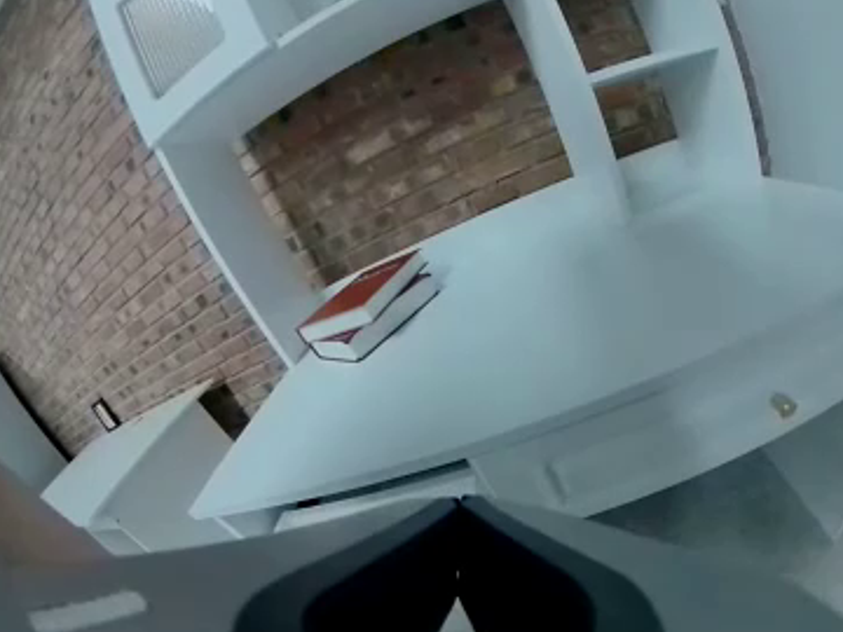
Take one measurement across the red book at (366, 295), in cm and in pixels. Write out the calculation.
Physical size ≈ 25.2 cm
Opposite edges: (313, 342), (418, 252)
Size in pixels = √((418 − 313)² + (342 − 252)²) = 138 px
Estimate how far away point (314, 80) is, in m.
0.620
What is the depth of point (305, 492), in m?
0.333
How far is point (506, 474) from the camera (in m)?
0.315
